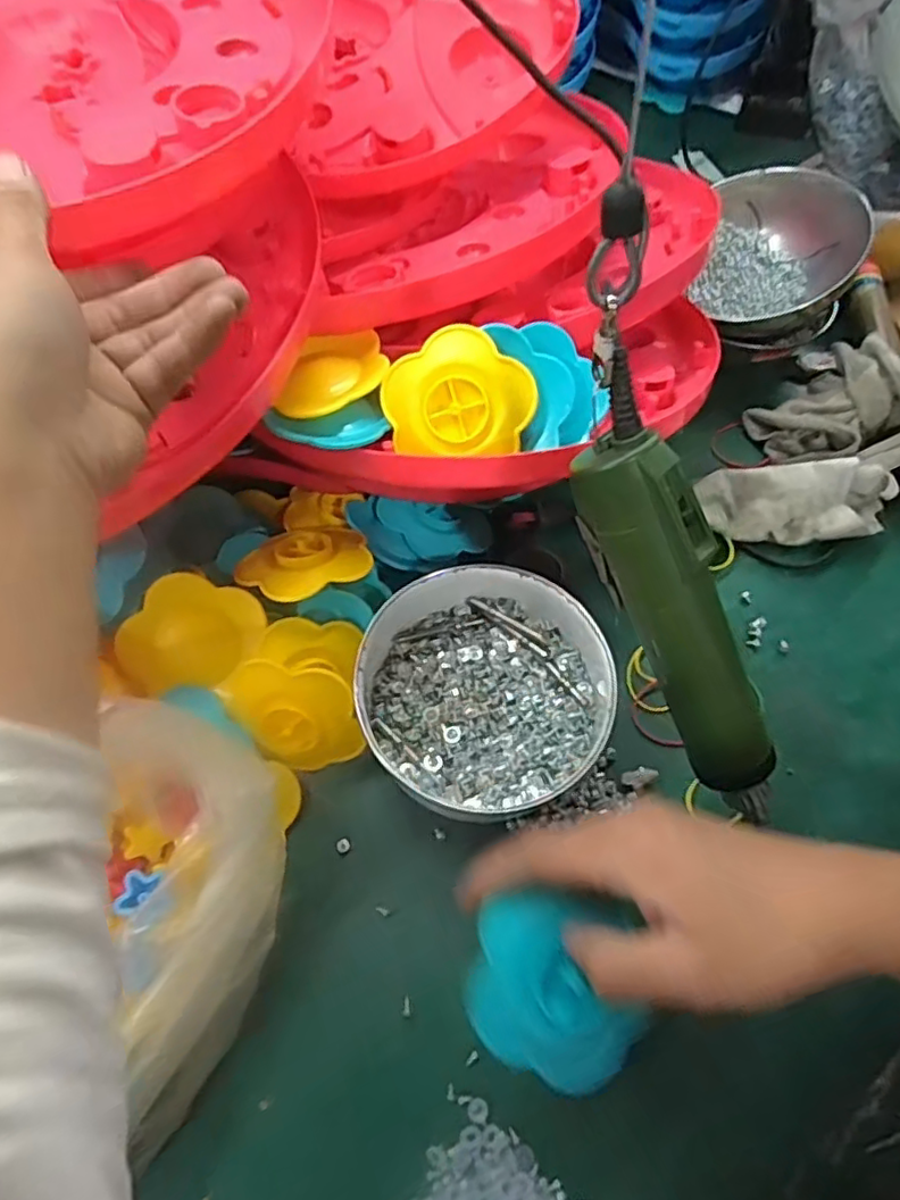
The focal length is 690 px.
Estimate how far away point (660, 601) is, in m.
0.313
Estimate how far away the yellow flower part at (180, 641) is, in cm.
38.6
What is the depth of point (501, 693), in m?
0.383
